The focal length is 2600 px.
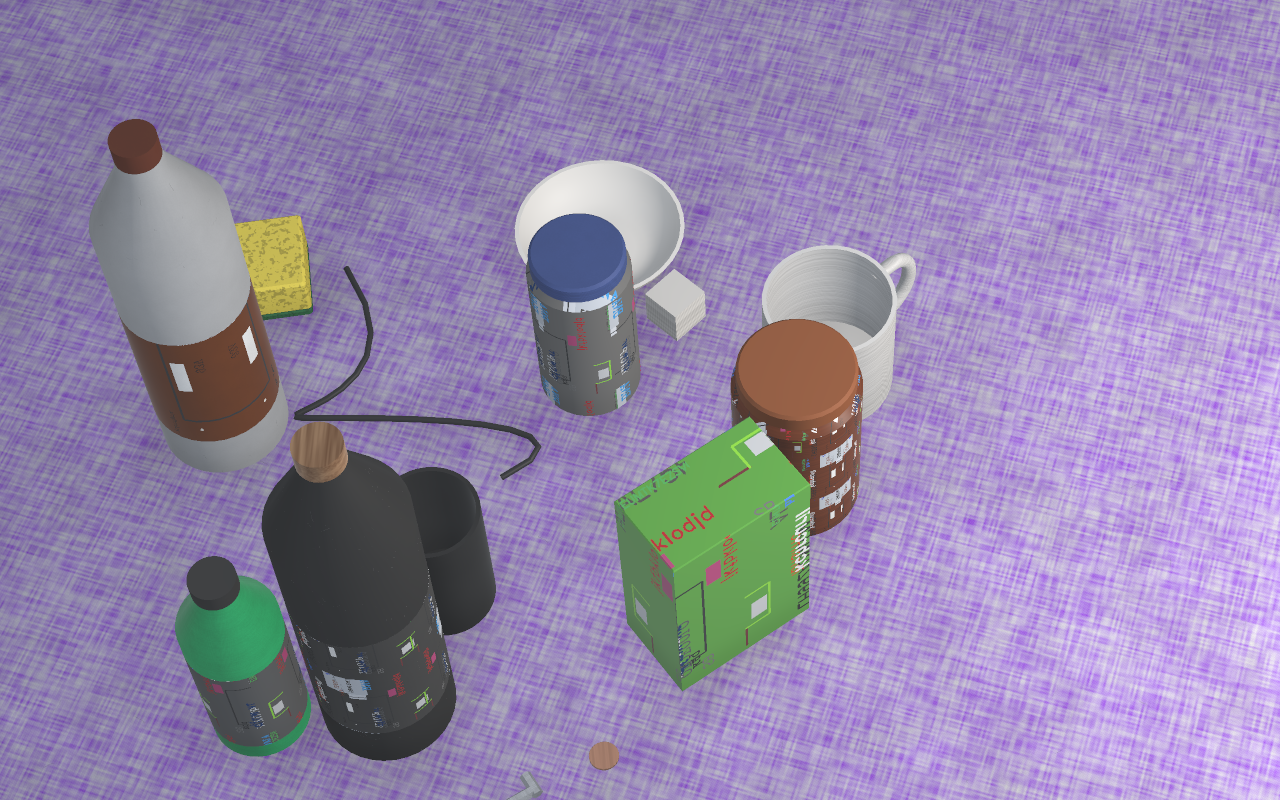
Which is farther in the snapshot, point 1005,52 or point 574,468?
point 1005,52

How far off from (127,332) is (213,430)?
0.102m

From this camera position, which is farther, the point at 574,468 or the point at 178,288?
the point at 574,468

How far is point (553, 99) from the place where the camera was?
196.8 cm

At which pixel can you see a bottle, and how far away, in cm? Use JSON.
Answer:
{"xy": [359, 597], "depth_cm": 149.5}

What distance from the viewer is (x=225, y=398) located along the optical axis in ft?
5.671

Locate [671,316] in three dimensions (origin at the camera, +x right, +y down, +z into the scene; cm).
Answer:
(2.2, -5.8, 182.0)

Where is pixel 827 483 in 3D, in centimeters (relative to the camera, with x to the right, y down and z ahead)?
(12.2, 5.4, 169.2)

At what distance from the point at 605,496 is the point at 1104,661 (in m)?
0.351

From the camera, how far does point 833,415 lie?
1635 millimetres

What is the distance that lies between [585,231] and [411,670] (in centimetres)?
31.8

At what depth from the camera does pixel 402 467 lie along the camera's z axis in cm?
179.4

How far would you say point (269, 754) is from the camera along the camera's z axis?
167.8cm

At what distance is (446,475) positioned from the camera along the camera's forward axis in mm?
1670

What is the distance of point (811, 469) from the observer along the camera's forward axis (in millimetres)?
1671

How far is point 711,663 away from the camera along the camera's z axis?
1.685m

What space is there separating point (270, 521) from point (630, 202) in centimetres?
50.6

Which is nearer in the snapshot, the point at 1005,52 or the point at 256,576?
the point at 256,576
